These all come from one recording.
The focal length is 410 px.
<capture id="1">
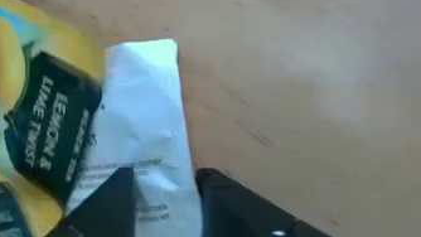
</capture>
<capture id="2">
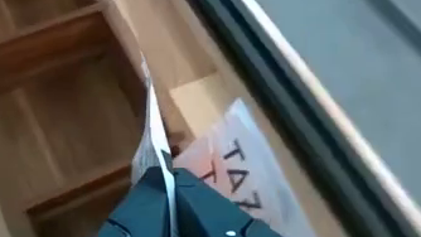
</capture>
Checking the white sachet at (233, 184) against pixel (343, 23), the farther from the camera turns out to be pixel (343, 23).
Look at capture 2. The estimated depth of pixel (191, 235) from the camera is 8 cm.
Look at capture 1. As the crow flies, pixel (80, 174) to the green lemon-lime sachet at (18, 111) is 3 cm.
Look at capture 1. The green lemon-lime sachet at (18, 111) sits 11 cm from the camera.
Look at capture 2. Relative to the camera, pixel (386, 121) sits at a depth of 134 cm.
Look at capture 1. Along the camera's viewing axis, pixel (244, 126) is 10 cm out.
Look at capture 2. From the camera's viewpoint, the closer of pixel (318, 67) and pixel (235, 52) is pixel (235, 52).
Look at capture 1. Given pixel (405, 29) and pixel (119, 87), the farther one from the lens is pixel (119, 87).
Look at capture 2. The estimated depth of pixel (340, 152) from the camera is 22 cm.
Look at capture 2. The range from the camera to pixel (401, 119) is 135 cm.
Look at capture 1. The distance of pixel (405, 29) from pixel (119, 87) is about 6 cm.
